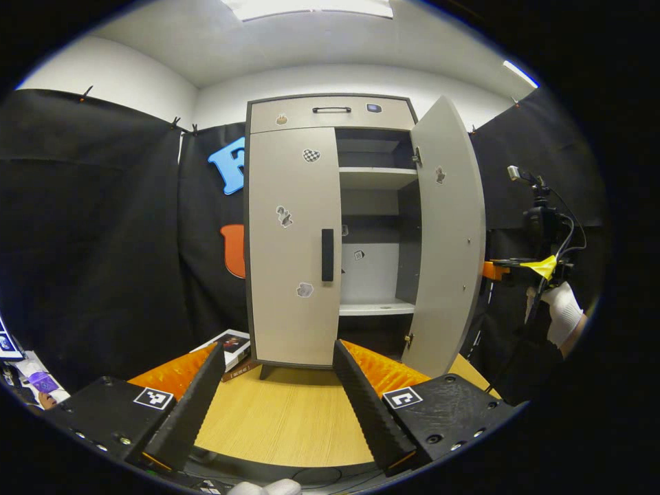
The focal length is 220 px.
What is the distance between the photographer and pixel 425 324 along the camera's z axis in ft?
1.666

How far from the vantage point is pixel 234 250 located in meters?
0.990

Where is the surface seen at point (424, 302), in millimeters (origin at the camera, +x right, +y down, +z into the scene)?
(262, 162, 542)

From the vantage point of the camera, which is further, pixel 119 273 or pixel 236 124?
pixel 236 124

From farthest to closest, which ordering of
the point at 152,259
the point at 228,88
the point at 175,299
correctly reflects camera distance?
the point at 228,88 → the point at 175,299 → the point at 152,259

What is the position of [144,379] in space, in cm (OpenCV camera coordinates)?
(-9.1, 8.0, 6.3)

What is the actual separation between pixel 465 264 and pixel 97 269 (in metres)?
1.150

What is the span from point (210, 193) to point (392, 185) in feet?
2.848

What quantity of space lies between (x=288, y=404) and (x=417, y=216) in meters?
0.765

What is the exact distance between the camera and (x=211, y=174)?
975mm

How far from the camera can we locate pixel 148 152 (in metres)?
0.690

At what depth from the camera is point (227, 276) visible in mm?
995

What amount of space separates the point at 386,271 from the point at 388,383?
77.7 centimetres

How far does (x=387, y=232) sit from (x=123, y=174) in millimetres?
1151

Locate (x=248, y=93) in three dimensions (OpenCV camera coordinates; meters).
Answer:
(-0.543, -1.378, 1.234)

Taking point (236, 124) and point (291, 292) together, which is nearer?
point (291, 292)

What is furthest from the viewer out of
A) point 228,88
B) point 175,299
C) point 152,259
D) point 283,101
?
point 228,88

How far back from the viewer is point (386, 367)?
0.351 feet

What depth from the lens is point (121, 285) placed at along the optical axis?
59.1 centimetres

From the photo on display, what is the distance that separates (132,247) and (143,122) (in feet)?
2.356

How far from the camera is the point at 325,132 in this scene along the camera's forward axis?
0.539 metres

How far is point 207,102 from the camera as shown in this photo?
123.5 centimetres

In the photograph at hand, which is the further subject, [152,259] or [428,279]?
[152,259]
